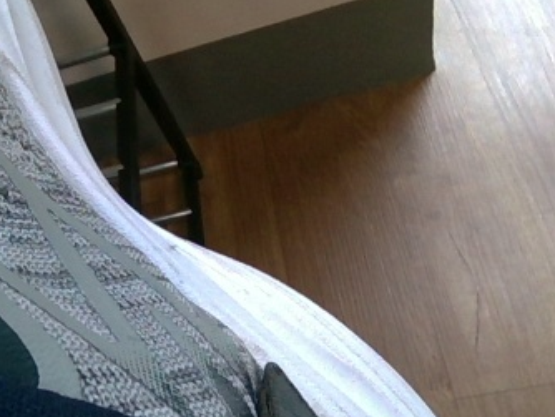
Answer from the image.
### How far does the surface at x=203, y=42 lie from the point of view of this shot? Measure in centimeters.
About 56.7 cm.

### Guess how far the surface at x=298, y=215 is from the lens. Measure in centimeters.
About 68.5 cm.

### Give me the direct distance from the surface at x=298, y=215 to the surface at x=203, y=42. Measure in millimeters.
About 207 mm.

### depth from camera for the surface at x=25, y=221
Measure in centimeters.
About 9.5 cm.

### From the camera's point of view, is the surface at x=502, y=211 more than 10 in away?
Yes.

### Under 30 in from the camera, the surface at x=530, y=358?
Yes.

